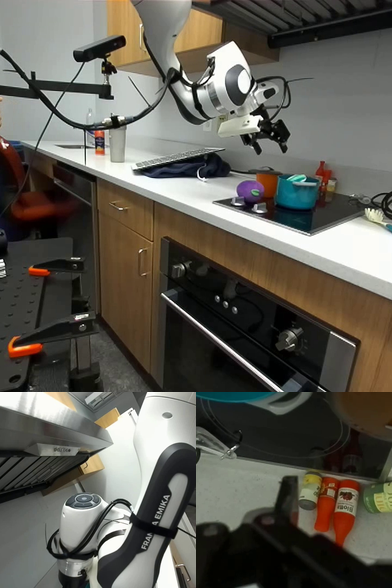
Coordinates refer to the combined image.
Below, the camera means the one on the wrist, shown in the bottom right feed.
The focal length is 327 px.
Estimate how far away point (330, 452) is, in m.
0.429
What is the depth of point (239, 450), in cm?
46.9
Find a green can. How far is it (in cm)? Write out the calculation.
Position in the image: (390, 496)
Opposite edges: (385, 481), (391, 512)
Apparent span = √((391 − 385)² + (512 − 481)²) = 32 px
Actual span ≈ 4.1 cm
Distance = focal length × actual span ÷ apparent span = 327 × 4.1 ÷ 32 = 41.9 cm
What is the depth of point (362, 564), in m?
0.087
